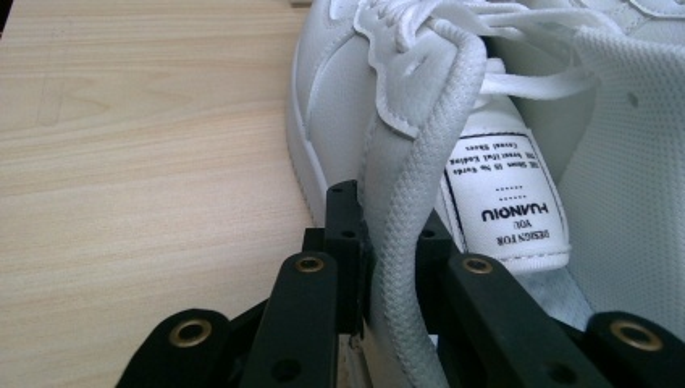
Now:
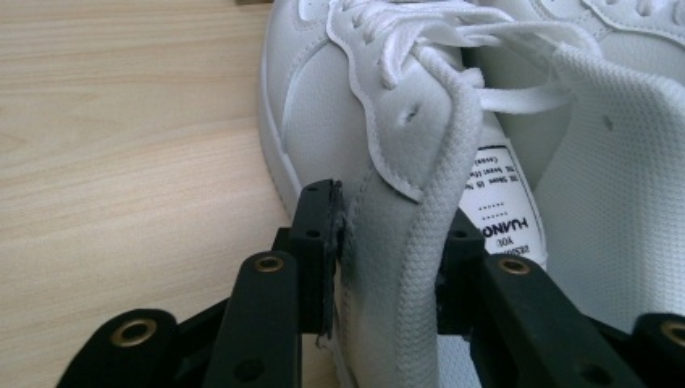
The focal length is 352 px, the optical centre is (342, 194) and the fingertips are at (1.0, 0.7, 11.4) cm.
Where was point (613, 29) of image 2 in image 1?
[650, 18]
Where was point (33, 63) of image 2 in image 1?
[119, 47]
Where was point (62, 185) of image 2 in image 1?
[137, 143]
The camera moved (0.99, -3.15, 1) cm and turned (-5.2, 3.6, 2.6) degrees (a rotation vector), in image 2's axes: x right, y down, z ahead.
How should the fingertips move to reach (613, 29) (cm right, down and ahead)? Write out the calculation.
In image 1: (650, 18)
Lens distortion: small
With the camera's turn undone = (650, 18) rotated by (5.2, -3.6, -2.6) degrees = (619, -27)
Shift in y = -27 - 29 = -56 px
Pixels from centre = -27 - 194 = -221 px
Depth = (focal length * move down - pixels from centre * move ahead) / shift = (352 * (-3.15) - (-221) * 1) / (-56) = (-1108.8 - (-221)) / (-56) = -887.8 / (-56) = 15.9 cm
Right of the camera: about 12.4 cm
Down from the camera: about -7.5 cm
Offset = (right, down, depth) - fingertips = (12.4, -7.5, 15.9) - (1.0, 0.7, 11.4) = (11.4, -8.2, 4.5) cm
Between the fingers? no
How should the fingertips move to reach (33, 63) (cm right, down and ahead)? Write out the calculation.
In image 1: (119, 47)
Lens distortion: small
With the camera's turn undone = (119, 47) rotated by (5.2, -3.6, -2.6) degrees = (68, 12)
Shift in y = 12 - 63 = -51 px
Pixels from centre = 12 - 194 = -182 px
Depth = (focal length * move down - pixels from centre * move ahead) / shift = (352 * (-3.15) - (-182) * 1) / (-51) = (-1108.8 - (-182)) / (-51) = -926.8 / (-51) = 18.2 cm
Right of the camera: about -16.2 cm
Down from the camera: about -6.8 cm
Offset = (right, down, depth) - fingertips = (-16.2, -6.8, 18.2) - (1.0, 0.7, 11.4) = (-17.2, -7.5, 6.8) cm
Between the fingers? no
